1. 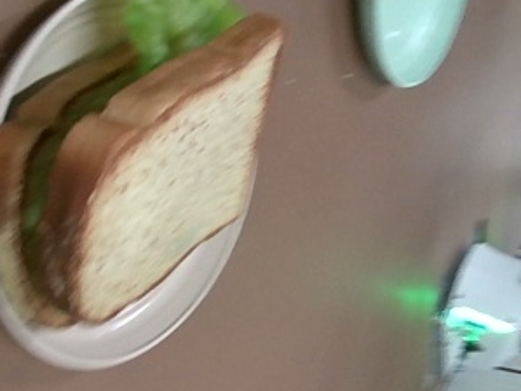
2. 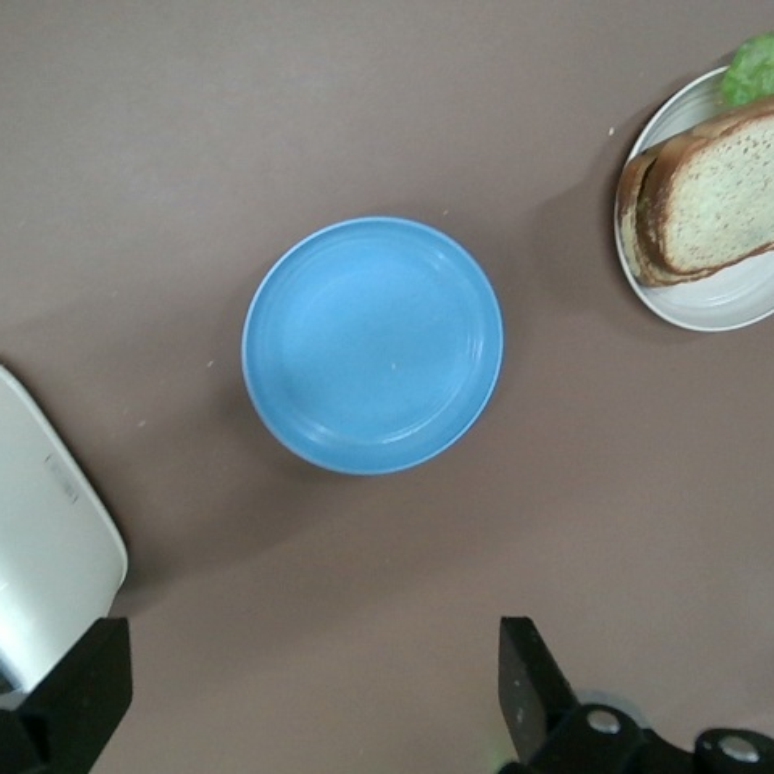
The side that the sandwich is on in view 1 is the left.
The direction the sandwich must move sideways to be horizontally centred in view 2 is left.
